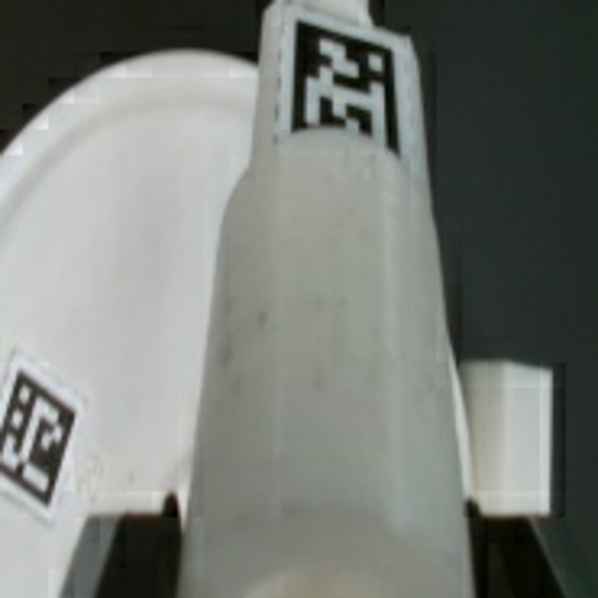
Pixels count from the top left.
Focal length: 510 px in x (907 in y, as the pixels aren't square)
Input: Give me the direct distance from the small white block at (505, 434) to the disc at (66, 279). Spell it out.
Output: Sixteen centimetres
Input: Can you tell how far the disc at (66, 279) is from the camera? Spell it out.
Output: Eighteen centimetres
Input: Is pixel (499, 247) nearer to the camera than the small white block at (505, 434), or the other way round?
Output: The small white block at (505, 434)
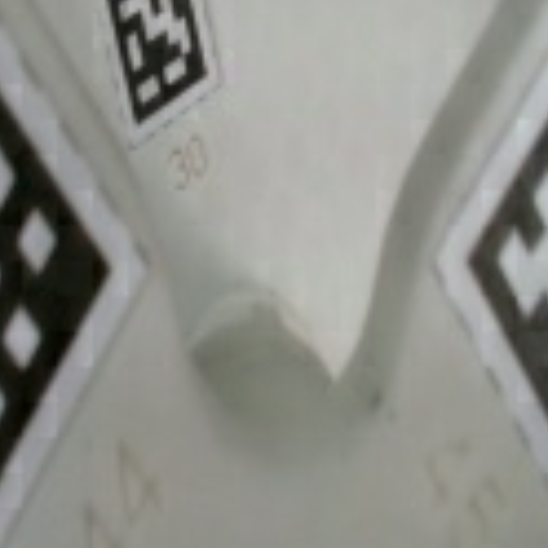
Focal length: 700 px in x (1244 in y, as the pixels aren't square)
Input: Give me the direct distance from the disc at (161, 37) to pixel (68, 528). Spell it out.
Output: Thirteen centimetres
Input: Can you tell how far the disc at (161, 37) is from the camera? Spell it out.
Output: Eighteen centimetres
Input: Is pixel (483, 103) nearer to the camera than pixel (426, 121), or the other way round?
Output: Pixel (483, 103)
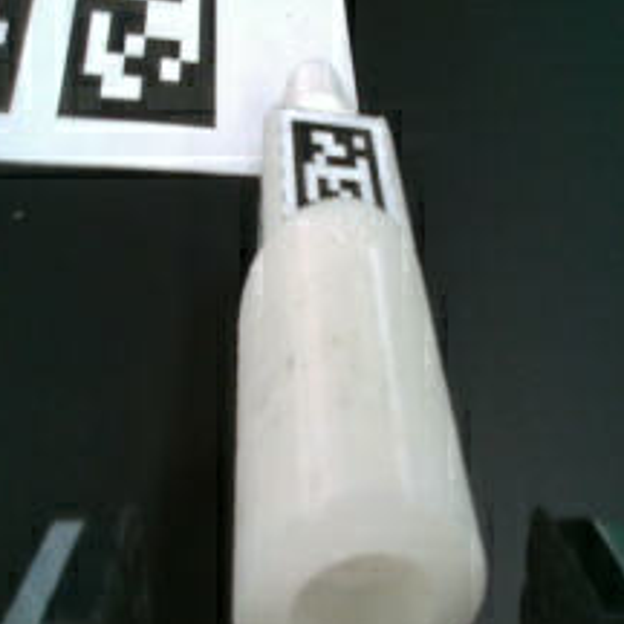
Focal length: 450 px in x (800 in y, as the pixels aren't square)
Input: Give me the direct distance from the marker board at (117, 53) to the leg at (339, 371). Spell it out.
Output: Twelve centimetres
Input: Can you tell how far the leg at (339, 371) is from the camera? Spell it out.
Output: Eight centimetres
Input: Is the marker board at (117, 53) nearer to the camera than pixel (429, 550), or the other way round?
Output: Pixel (429, 550)
